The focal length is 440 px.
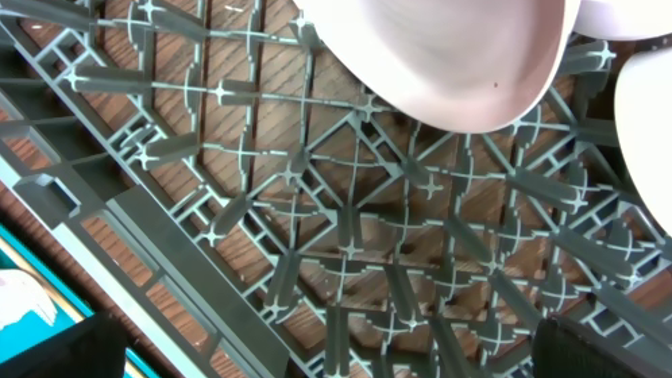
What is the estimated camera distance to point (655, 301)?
0.33 meters

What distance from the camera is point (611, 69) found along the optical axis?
267mm

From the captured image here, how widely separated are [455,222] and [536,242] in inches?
2.64

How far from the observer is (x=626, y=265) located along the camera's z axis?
232 mm

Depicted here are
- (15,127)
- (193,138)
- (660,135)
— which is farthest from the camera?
(193,138)

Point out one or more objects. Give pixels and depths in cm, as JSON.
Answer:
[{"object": "white bowl", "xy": [441, 30], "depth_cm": 19.4}]

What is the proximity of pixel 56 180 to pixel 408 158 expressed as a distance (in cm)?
20.9

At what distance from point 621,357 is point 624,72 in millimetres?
205

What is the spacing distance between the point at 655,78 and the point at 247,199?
0.24 metres

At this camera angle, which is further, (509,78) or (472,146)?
(472,146)

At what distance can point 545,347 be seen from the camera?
0.306 feet

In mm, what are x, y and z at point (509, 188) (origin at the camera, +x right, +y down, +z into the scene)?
(118, -1, 299)

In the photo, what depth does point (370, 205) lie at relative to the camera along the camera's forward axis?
306mm

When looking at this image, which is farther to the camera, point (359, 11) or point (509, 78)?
point (359, 11)

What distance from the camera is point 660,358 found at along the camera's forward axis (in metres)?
0.29

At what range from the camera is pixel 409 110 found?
0.778ft

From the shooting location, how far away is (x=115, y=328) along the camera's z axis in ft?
0.31

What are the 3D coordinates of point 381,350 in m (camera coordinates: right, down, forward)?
(0.033, 0.119, 0.328)
